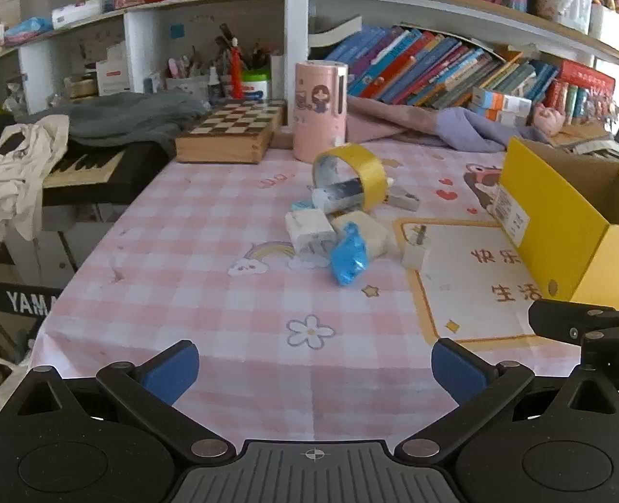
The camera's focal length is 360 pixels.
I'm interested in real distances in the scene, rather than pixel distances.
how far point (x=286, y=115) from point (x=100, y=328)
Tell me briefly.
Point (x=286, y=115) and point (x=100, y=328) are 61.2 cm apart.
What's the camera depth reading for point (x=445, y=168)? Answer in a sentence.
In this image, the depth of point (x=445, y=168) is roughly 60.2 cm.
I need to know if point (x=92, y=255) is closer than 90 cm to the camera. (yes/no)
yes
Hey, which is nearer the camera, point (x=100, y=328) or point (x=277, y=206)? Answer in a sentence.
Comparing point (x=100, y=328) and point (x=277, y=206), the smaller distance from the camera belongs to point (x=100, y=328).
